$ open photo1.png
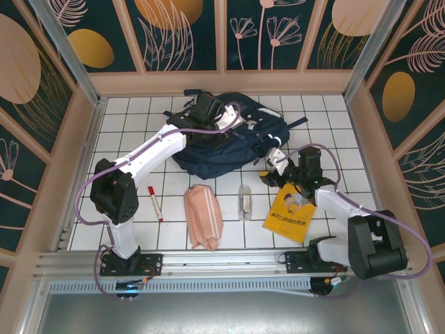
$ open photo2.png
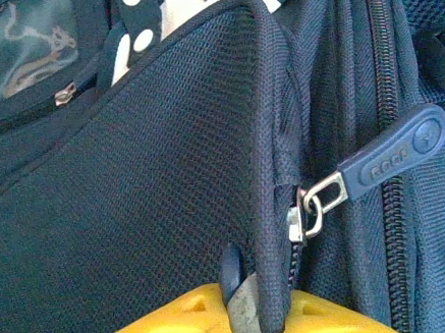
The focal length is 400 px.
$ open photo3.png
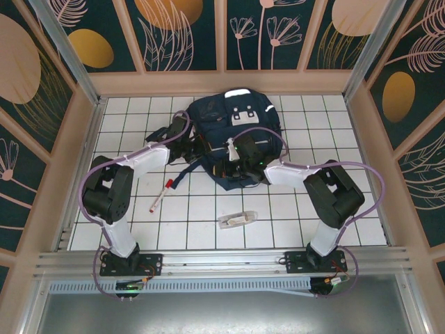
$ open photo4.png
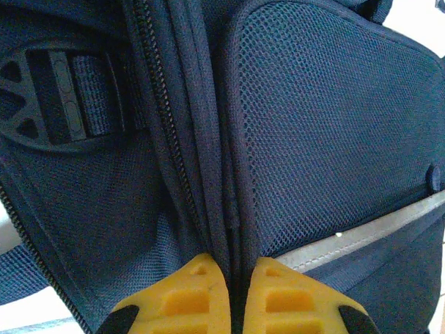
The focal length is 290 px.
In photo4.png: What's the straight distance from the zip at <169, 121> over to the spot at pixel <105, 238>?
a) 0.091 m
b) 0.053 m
b
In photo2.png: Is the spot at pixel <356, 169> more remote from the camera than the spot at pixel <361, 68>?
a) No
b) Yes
a
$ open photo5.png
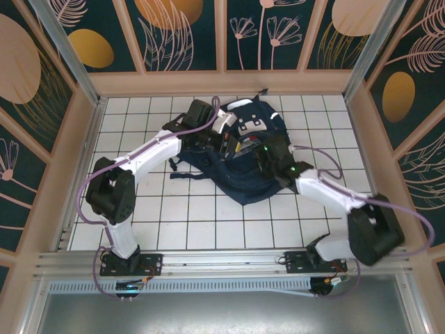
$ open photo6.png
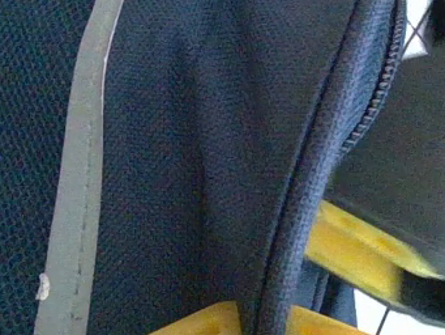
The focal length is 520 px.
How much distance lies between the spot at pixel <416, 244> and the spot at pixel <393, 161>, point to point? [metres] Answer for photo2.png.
0.022 m
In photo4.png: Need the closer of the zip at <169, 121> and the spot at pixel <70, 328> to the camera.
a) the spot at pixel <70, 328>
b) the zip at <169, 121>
b
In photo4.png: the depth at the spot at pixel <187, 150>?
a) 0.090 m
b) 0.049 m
a
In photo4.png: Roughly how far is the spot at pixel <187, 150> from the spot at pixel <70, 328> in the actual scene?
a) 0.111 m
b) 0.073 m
a
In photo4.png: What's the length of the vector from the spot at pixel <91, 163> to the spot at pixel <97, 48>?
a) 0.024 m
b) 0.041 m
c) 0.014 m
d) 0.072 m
b
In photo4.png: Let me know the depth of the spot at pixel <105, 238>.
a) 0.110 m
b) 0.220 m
a
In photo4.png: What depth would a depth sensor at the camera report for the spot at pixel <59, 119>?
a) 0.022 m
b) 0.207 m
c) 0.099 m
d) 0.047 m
c
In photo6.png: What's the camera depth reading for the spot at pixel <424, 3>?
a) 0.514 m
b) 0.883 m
a
